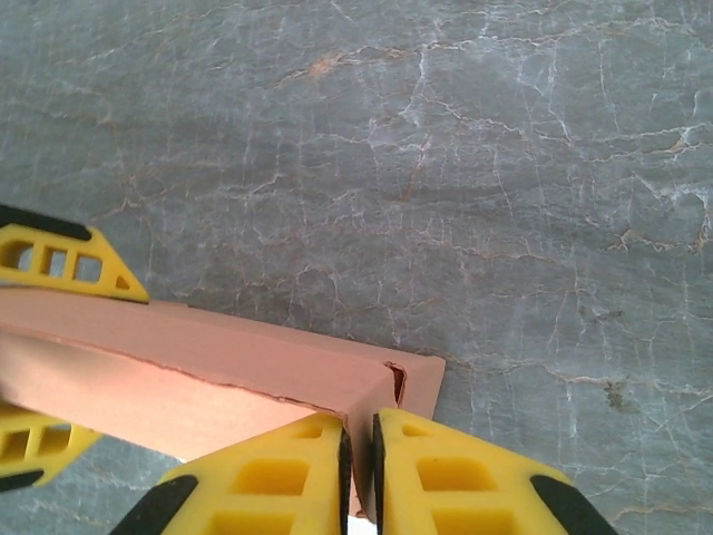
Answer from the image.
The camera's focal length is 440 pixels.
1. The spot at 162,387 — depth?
About 112 millimetres
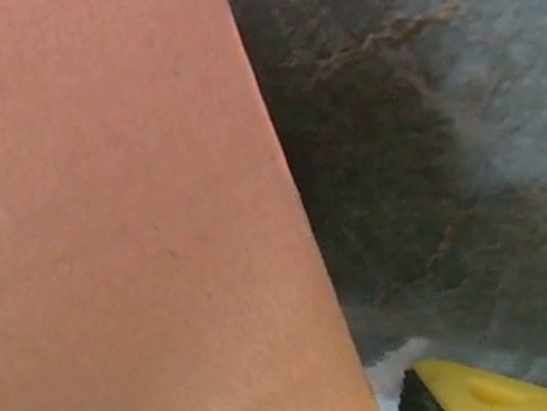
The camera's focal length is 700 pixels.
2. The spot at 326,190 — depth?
About 128 millimetres
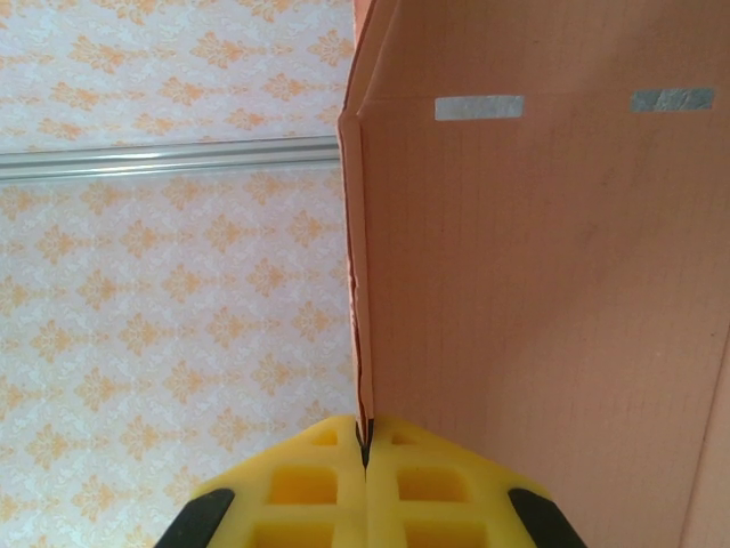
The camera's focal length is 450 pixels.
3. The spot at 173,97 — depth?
About 549 millimetres
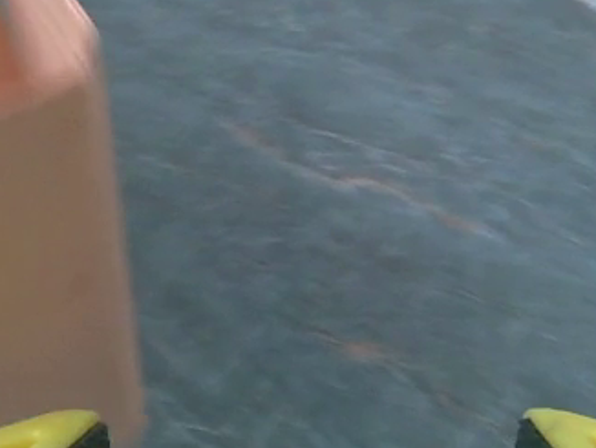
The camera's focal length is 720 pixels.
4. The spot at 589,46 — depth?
About 516 millimetres
